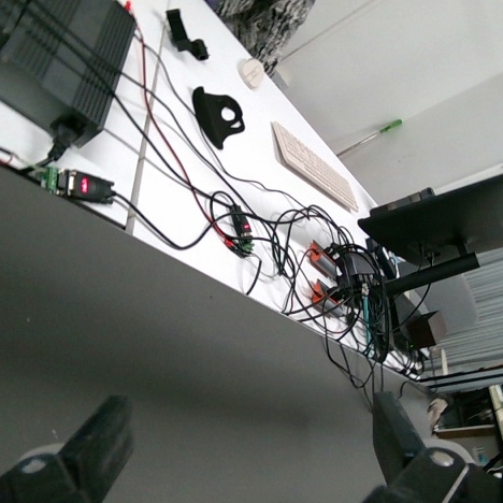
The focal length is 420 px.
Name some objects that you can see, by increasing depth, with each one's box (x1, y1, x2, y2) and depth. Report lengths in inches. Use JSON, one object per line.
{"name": "black plastic part", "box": [58, 170, 114, 203], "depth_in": 19.4}
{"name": "black plastic part", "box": [230, 204, 252, 239], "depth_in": 30.5}
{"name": "black plastic part", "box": [167, 10, 209, 60], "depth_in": 30.8}
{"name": "black plastic part", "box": [192, 87, 245, 149], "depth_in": 31.7}
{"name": "white computer mouse", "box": [239, 58, 265, 89], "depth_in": 39.8}
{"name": "black plastic part", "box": [385, 253, 479, 296], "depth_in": 41.2}
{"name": "white keyboard", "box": [272, 121, 358, 211], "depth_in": 42.4}
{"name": "black plastic part", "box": [367, 238, 397, 279], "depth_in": 54.5}

